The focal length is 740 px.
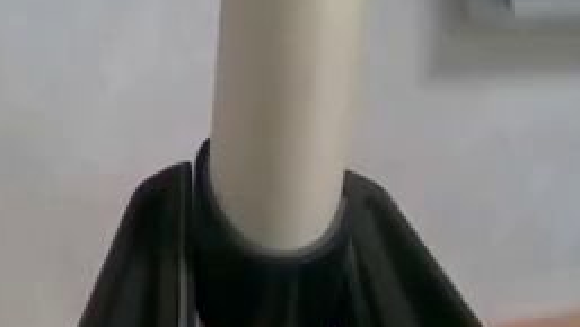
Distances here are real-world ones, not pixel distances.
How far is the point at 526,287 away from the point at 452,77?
0.315 metres

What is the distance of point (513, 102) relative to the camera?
78.4 cm

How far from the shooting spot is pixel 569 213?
88.5cm

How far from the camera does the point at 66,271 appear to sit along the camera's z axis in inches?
26.52

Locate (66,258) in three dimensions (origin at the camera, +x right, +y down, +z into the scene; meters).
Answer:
(-0.210, 0.088, 0.667)

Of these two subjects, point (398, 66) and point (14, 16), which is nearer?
point (14, 16)

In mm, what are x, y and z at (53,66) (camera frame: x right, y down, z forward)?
(-196, -80, 596)

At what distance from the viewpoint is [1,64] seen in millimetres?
580

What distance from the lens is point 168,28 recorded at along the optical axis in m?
0.619

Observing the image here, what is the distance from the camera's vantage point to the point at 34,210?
638 mm

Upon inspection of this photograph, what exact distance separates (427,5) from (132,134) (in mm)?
293

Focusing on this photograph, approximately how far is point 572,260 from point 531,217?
0.104m

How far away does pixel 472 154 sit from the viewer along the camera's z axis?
792 millimetres

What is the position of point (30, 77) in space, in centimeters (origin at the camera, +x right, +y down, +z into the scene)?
(-21.4, -7.1, 59.2)

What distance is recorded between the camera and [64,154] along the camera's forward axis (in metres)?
0.628

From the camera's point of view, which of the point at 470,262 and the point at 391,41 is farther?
the point at 470,262

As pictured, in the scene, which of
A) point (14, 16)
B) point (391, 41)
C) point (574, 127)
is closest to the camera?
point (14, 16)

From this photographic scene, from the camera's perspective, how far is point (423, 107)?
744mm

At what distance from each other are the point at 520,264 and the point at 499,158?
15.7 cm

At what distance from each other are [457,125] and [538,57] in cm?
10.3

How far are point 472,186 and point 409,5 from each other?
0.221m

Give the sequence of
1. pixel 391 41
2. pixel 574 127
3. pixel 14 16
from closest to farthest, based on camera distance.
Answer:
pixel 14 16
pixel 391 41
pixel 574 127

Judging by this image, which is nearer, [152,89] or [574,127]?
[152,89]
